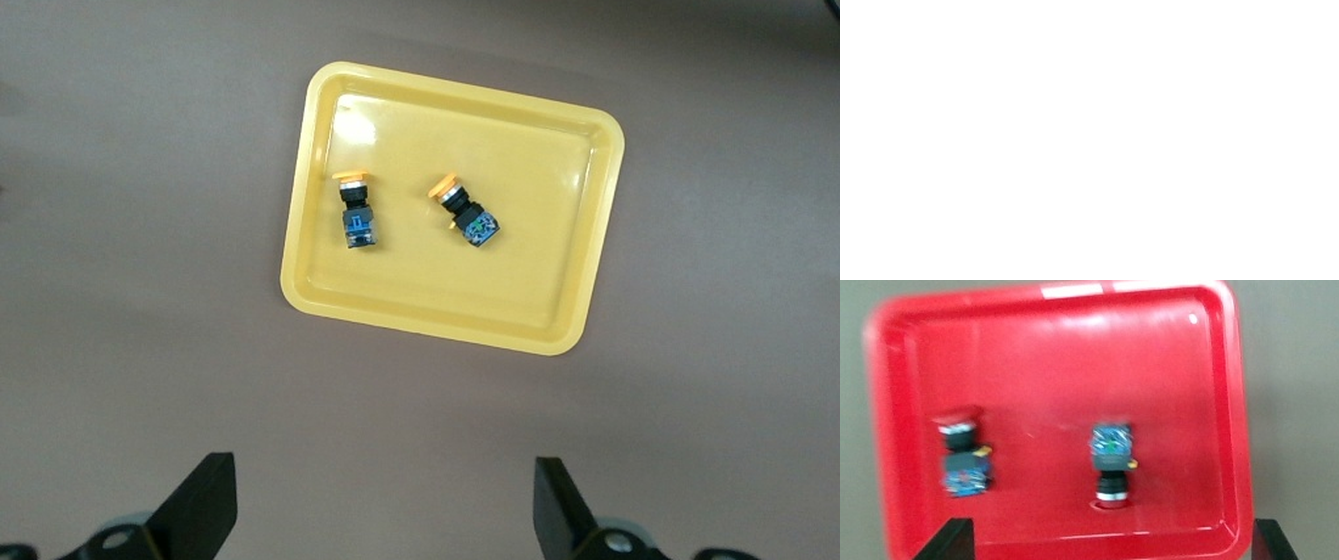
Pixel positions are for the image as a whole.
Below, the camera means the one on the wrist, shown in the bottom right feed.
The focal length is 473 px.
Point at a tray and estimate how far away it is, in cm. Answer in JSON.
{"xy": [1056, 370], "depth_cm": 44.8}
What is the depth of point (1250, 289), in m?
0.441
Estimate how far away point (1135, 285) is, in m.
0.415
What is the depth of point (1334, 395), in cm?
44.0
